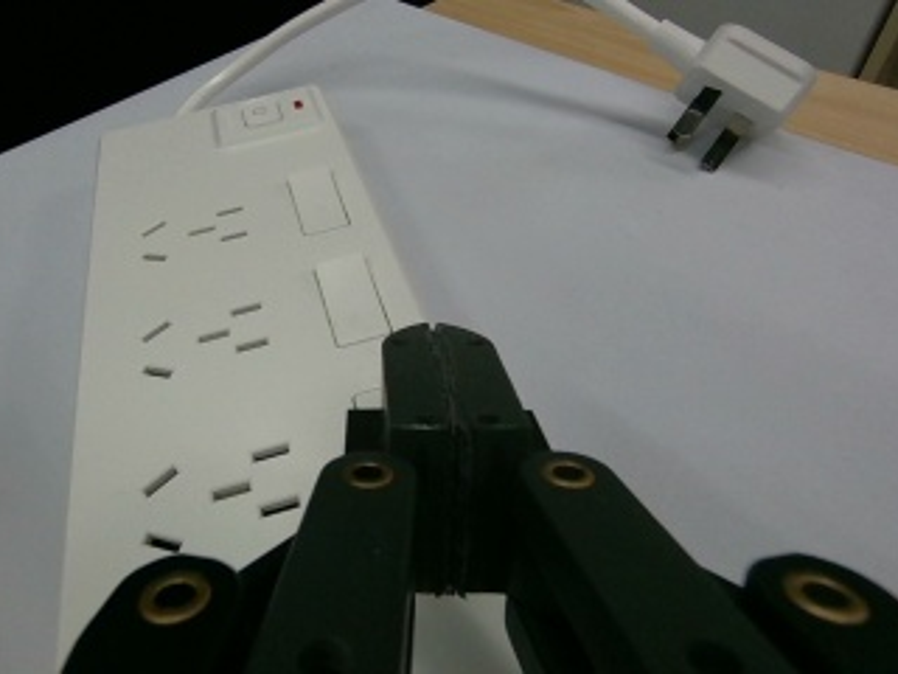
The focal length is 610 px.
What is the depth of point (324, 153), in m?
0.201
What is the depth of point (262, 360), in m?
0.144
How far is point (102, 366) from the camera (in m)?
0.149
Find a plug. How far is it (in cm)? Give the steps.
Position in the image: (747, 82)
Edge pixels: (655, 33), (770, 128)
Size in the image = sqrt((770 - 655)**2 + (128 - 33)**2) = 149 px
Real size ~ 5.1 cm
Distance = focal length * real size / size in the image = 610 * 5.1 / 149 = 20.9 cm
